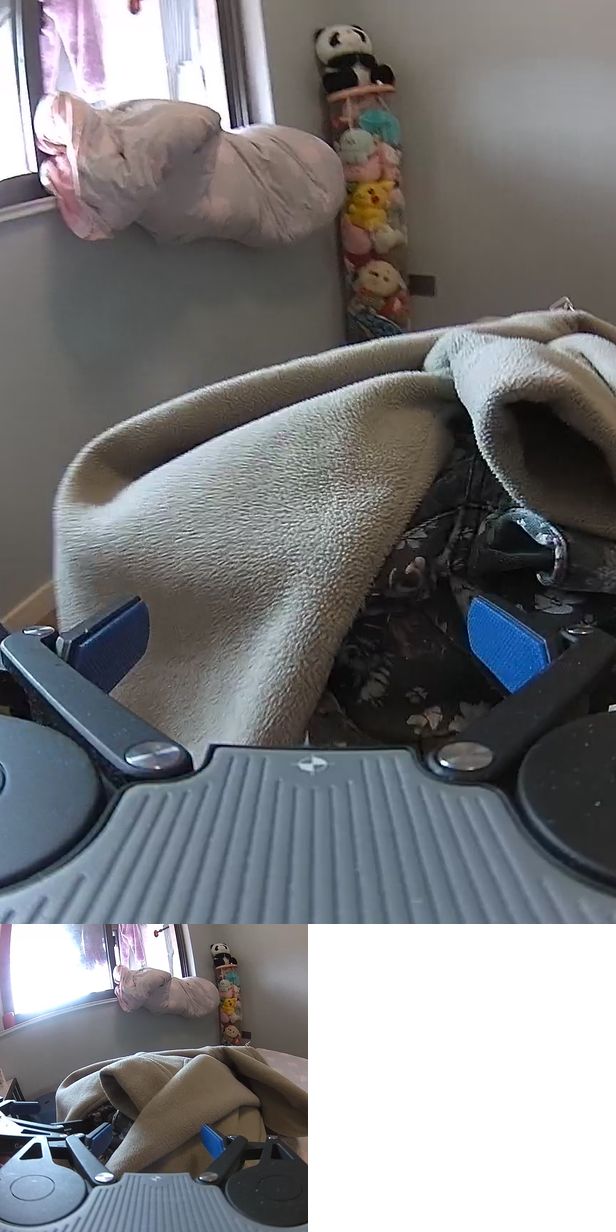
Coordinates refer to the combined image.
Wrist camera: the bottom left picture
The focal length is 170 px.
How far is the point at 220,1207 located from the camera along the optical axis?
4.0 cm

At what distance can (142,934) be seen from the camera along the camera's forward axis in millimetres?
1758

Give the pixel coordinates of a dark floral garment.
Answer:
(112, 1120)

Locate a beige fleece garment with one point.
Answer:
[184,1090]

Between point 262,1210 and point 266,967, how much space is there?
201.0cm

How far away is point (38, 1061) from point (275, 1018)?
206.7 centimetres

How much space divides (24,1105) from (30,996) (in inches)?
44.24

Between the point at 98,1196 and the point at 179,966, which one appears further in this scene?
the point at 179,966

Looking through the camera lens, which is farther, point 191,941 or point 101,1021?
point 191,941

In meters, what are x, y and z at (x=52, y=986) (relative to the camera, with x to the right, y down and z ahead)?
(-0.717, -0.649, 0.991)

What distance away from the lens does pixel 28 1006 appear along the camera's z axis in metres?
0.94

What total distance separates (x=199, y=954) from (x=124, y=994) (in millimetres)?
1094

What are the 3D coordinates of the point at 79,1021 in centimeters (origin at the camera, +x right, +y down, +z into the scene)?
(-49.2, -37.3, 106.6)

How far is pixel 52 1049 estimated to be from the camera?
1.01 meters

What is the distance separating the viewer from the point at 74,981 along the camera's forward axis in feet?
3.52

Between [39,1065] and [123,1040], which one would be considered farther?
[123,1040]

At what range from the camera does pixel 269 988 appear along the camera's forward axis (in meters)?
1.34

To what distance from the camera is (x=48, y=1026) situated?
95.8 cm

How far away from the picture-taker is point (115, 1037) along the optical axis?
4.086ft
